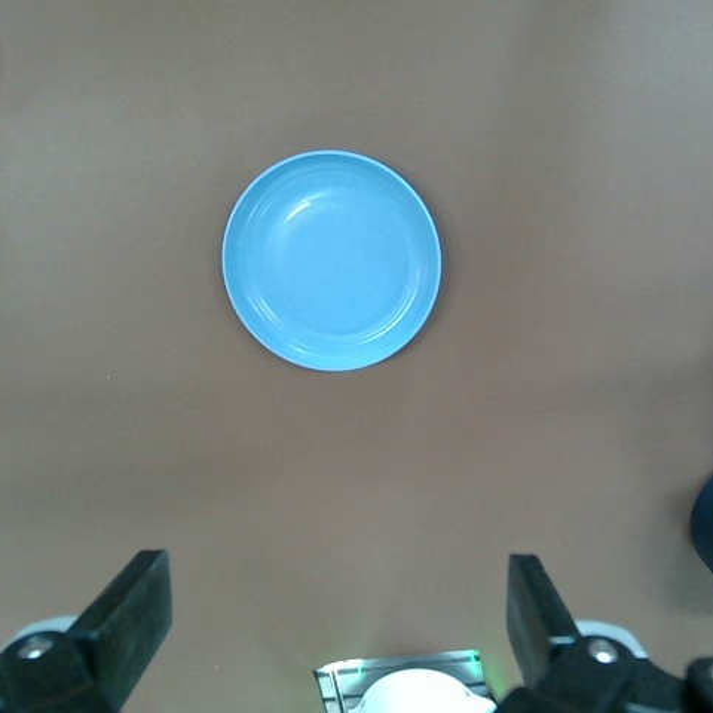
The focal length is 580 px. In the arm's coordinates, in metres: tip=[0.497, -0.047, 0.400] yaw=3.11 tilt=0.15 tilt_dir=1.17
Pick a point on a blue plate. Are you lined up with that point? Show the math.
Blue plate: pixel (331, 260)
Spot straight below the gripper: (389, 314)
Gap right in the picture: about -0.055 m
Gap up in the picture: about 0.050 m
Picture right, in the arm's axes = (cos(yaw), sin(yaw)) = (cos(3.11), sin(3.11)) = (-1.000, 0.032)
Picture up, in the arm's axes = (-sin(yaw), cos(yaw)) = (-0.032, -1.000)
Move = gap right * picture right + gap up * picture up = -0.055 * (-1.000, 0.032) + 0.050 * (-0.032, -1.000) = (0.053, -0.052) m
Goal = tip + move = (0.497, -0.047) + (0.053, -0.052) = (0.550, -0.099) m
Distance to move = sqrt(0.053^2 + (-0.052)^2) = 0.074 m
Lined up (within 0.02 m)? 0.074 >= 0.02, so no
